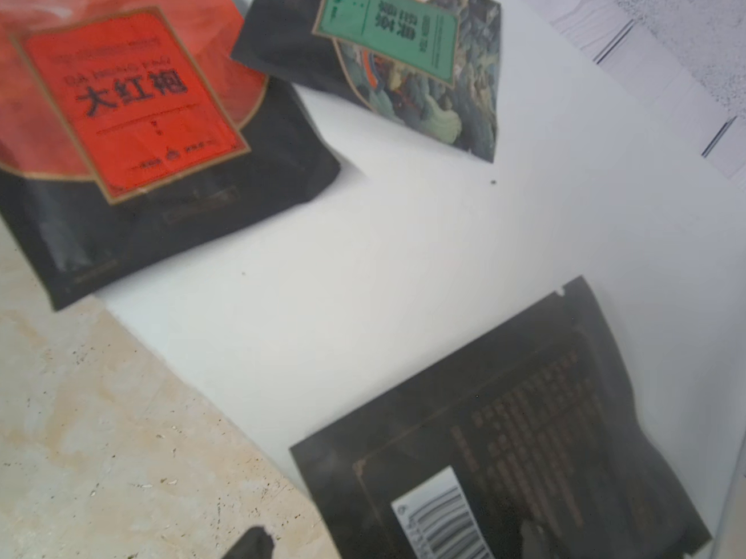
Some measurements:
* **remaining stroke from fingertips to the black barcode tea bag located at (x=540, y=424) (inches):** 0.8
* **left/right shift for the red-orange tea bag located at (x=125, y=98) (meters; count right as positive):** -0.076
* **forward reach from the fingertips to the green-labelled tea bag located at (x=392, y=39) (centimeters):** 9.9
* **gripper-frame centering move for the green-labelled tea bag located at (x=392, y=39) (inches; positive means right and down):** -0.1, -4.3
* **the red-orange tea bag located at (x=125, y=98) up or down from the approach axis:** up
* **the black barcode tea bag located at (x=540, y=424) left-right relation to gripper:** right
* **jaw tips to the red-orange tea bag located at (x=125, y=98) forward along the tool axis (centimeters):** 5.5
